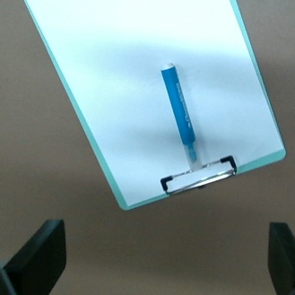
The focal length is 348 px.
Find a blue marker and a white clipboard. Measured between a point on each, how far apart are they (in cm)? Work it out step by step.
Blue marker: pixel (178, 108), depth: about 40.1 cm
White clipboard: pixel (110, 4), depth: about 38.8 cm
Difference across the image: about 13.9 cm
Depth difference = 40.1 - 38.8 = 1.3 cm
Straight-line distance = sqrt(difference across the image^2 + depth difference^2) = sqrt(13.9^2 + 1.3^2) = 14.0 cm
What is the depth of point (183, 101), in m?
0.405
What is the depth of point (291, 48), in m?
0.396
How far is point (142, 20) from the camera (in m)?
0.391
